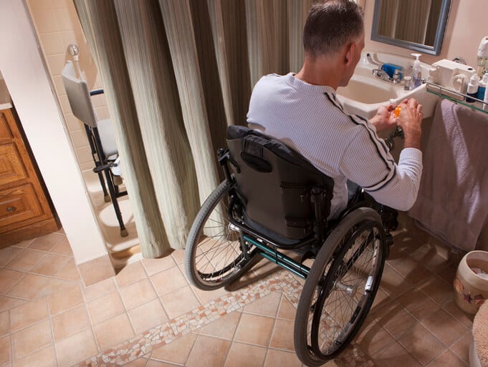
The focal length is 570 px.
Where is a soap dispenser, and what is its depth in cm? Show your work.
Location: (416, 71)
Edges: (416, 54), (416, 86)
Size in pixels = 86 - 54 = 32 px
Physical size ≈ 13.0 cm
Depth = focal length · physical size / size in pixels = 570 · 13.0 / 32 = 231.6 cm
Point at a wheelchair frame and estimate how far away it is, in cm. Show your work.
Location: (314, 248)
Edges: (193, 222), (376, 287)
Size in pixels = √((376 - 193)² + (287 - 222)²) = 194 px
Physical size ≈ 69.0 cm
Depth = focal length · physical size / size in pixels = 570 · 69.0 / 194 = 202.7 cm
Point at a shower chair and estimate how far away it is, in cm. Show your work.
Location: (97, 139)
Edges: (68, 61), (127, 234)
Size in pixels = √((127 - 68)² + (234 - 61)²) = 183 px
Physical size ≈ 83.5 cm
Depth = focal length · physical size / size in pixels = 570 · 83.5 / 183 = 260.1 cm
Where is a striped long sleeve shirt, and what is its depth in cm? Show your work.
Location: (333, 140)
Edges: (254, 87), (415, 197)
Size in pixels = √((415 - 254)² + (197 - 87)²) = 195 px
Physical size ≈ 60.8 cm
Depth = focal length · physical size / size in pixels = 570 · 60.8 / 195 = 177.7 cm
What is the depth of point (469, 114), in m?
2.10
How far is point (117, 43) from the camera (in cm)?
208.5
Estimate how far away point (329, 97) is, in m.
1.76
